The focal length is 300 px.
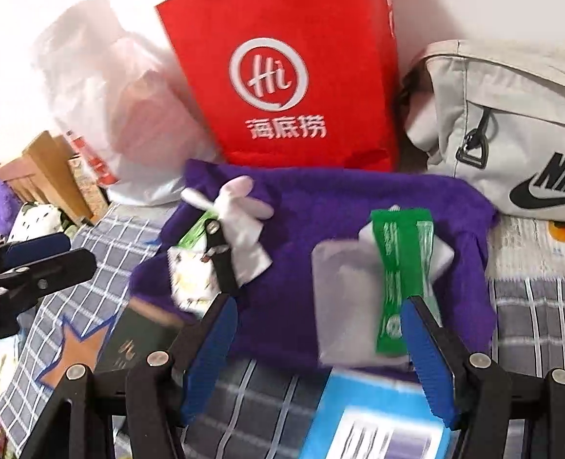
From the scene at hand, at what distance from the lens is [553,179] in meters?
0.198

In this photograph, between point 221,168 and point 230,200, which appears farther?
point 221,168

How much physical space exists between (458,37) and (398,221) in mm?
248

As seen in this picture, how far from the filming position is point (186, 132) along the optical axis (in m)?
0.384

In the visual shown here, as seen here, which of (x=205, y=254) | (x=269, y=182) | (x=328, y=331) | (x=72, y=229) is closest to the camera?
(x=328, y=331)

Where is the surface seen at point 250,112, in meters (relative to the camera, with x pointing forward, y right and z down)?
(0.323, -0.039, -0.132)

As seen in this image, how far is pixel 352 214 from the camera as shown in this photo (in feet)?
1.067

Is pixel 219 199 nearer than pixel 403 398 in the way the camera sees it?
No

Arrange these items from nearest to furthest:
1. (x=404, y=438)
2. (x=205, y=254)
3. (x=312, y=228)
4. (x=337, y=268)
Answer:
1. (x=404, y=438)
2. (x=337, y=268)
3. (x=205, y=254)
4. (x=312, y=228)

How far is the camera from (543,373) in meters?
0.152

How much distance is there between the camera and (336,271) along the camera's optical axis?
0.245 metres

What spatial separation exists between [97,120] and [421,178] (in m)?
0.382

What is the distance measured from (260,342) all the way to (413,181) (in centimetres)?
22.0

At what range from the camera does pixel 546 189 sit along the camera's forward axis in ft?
0.684

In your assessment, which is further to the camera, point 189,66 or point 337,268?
point 189,66

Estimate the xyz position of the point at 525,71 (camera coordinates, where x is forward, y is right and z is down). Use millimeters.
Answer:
(170, 208, -140)

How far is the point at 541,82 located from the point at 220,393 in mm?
411

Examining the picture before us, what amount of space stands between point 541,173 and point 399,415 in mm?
251

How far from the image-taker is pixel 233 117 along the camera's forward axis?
338mm

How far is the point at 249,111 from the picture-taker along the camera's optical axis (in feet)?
1.056

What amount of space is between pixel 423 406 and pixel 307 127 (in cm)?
27.9

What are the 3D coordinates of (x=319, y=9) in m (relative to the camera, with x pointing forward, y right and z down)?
(0.204, 0.025, -0.187)

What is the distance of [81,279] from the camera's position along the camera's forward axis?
14.3cm
